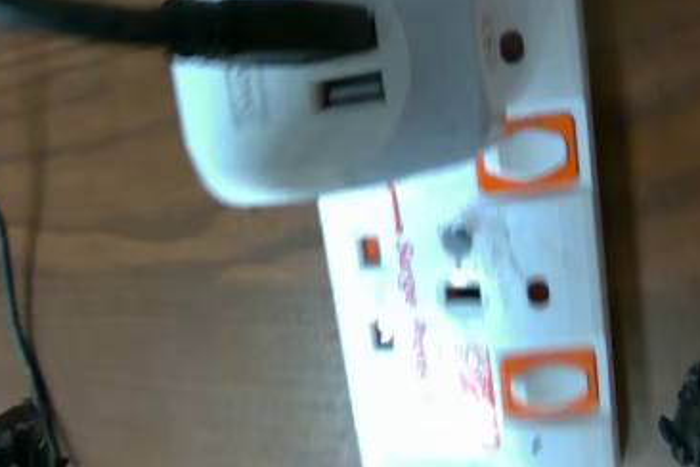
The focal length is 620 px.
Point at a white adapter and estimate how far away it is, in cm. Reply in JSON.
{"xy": [308, 129], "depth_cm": 11.5}
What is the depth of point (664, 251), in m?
0.147
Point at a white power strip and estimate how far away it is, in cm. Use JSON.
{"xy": [465, 261], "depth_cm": 14.3}
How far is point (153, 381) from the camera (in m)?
0.239
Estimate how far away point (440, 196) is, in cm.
14.1
